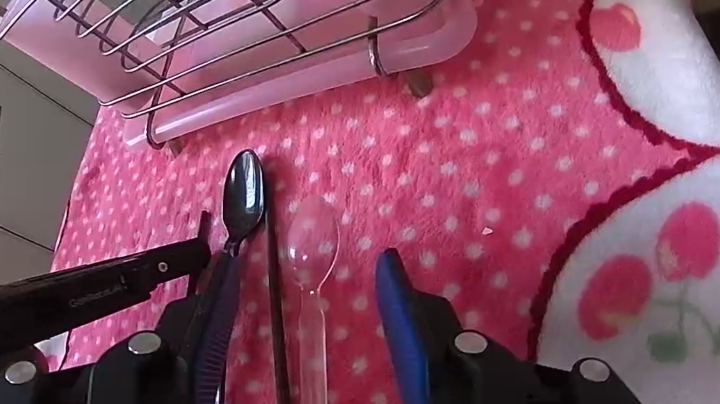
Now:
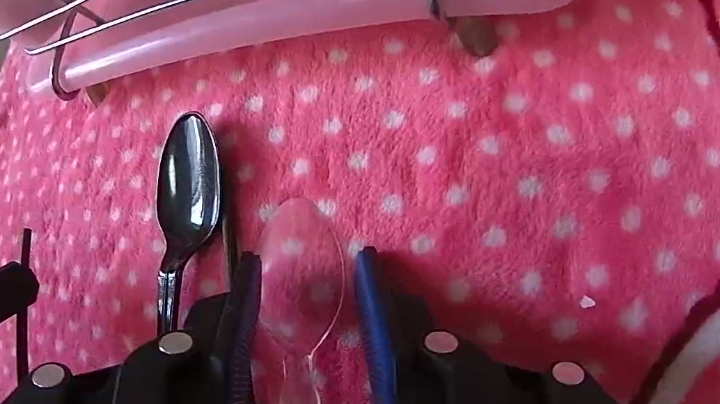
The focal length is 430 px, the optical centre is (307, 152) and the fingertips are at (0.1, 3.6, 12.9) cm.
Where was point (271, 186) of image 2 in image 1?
[296, 190]
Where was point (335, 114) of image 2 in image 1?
[334, 143]
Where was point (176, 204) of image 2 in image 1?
[235, 209]
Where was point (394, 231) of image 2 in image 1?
[368, 204]
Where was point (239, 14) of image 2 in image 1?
[271, 85]
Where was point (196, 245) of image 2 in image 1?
[245, 233]
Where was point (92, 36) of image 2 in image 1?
[175, 104]
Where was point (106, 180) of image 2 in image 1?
[185, 203]
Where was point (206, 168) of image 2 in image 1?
[255, 183]
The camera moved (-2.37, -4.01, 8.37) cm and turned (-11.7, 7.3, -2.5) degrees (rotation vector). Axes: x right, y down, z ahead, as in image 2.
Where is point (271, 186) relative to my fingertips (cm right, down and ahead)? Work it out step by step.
Same point in image 1: (296, 190)
Lens distortion: small
Without the rotation = (296, 190) rotated by (11.7, -7.3, 2.5) degrees = (241, 100)
Shift in y = 100 - 186 = -86 px
Pixels from centre = 100 - 152 = -52 px
Depth = (focal length * move down - pixels from centre * move ahead) / shift = (430 * (-4.01) - (-52) * 8.37) / (-86) = (-1724.3 - (-435.24)) / (-86) = -1289.06 / (-86) = 15.0 cm
Right of the camera = (x - centre x) * depth / focal length = (271 - 307) * 15.0 / 430 = -1.3 cm
Down from the camera = (y - centre y) * depth / focal length = (186 - 152) * 15.0 / 430 = 1.2 cm
From the fingertips = (right, down, depth) - fingertips = (-1.3, 1.2, 15.0) - (0.1, 3.6, 12.9) = (-1.4, -2.4, 2.1) cm
Is that point where the fingertips would close? no
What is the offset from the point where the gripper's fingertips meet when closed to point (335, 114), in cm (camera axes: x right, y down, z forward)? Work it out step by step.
Same point in image 1: (334, 143)
Lens distortion: small
Without the rotation = (334, 143) rotated by (11.7, -7.3, 2.5) degrees = (281, 53)
Shift in y = 53 - 114 = -61 px
Pixels from centre = 53 - 152 = -99 px
Depth = (focal length * move down - pixels from centre * move ahead) / shift = (430 * (-4.01) - (-99) * 8.37) / (-61) = (-1724.3 - (-828.63)) / (-61) = -895.67 / (-61) = 14.7 cm
Right of the camera = (x - centre x) * depth / focal length = (335 - 307) * 14.7 / 430 = 1.0 cm
Down from the camera = (y - centre y) * depth / focal length = (114 - 152) * 14.7 / 430 = -1.3 cm
From the fingertips = (right, down, depth) - fingertips = (1.0, -1.3, 14.7) - (0.1, 3.6, 12.9) = (0.9, -4.9, 1.8) cm
Is that point where the fingertips would close? no
